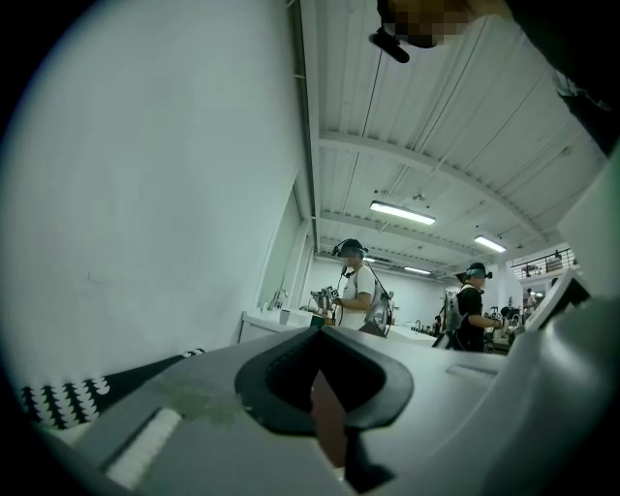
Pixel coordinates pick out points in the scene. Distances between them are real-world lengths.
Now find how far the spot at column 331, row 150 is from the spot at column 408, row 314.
4.52 metres
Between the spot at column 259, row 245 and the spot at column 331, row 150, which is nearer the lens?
the spot at column 259, row 245
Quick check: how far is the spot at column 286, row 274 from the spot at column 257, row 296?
1.53 metres
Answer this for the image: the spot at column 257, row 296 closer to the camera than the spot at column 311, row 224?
yes
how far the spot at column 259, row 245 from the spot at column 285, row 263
1.50 metres
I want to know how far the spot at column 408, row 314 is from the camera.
3.68 metres
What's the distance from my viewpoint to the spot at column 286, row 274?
2.71 metres
